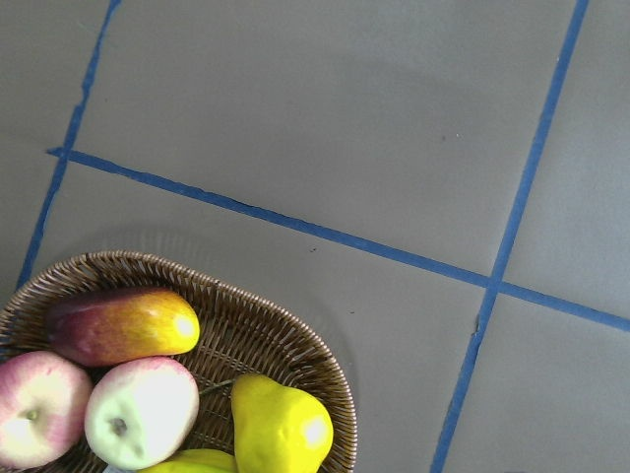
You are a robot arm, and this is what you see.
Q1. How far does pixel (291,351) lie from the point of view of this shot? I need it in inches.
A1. 15.2

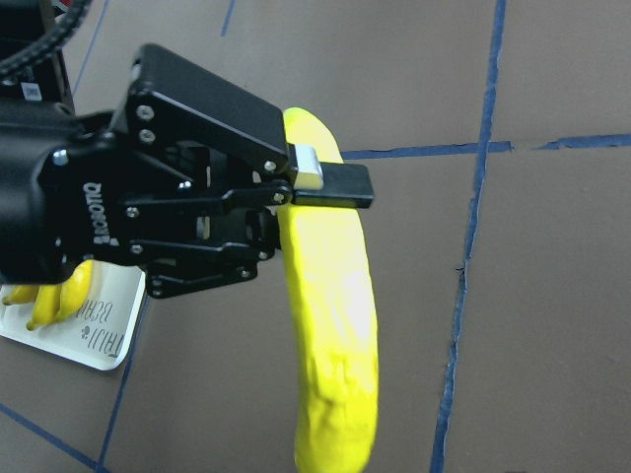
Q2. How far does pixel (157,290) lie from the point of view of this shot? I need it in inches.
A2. 8.9

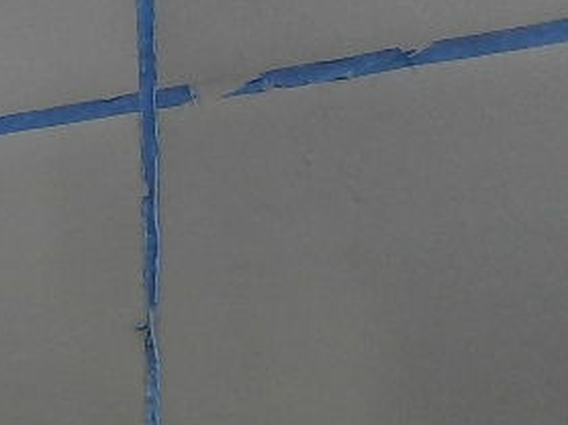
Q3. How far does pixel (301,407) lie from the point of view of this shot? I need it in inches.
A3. 16.3

